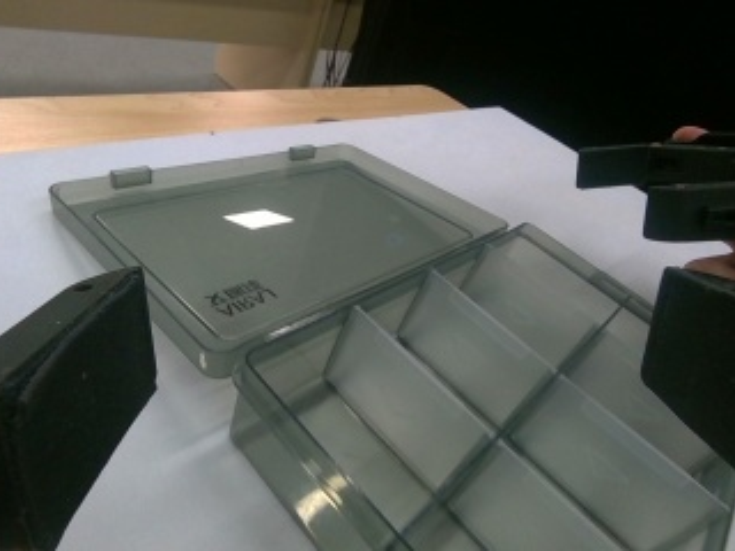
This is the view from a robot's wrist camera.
From the viewpoint of this photo, the point at (731, 200) is 21.0 centimeters away.
The range from the camera to the point at (127, 290) is 7.2 centimeters.
Along the camera's viewing axis, the point at (40, 175) is 23.8 centimeters out.
Along the camera's viewing axis, the point at (120, 506) is 14.1 centimeters out.
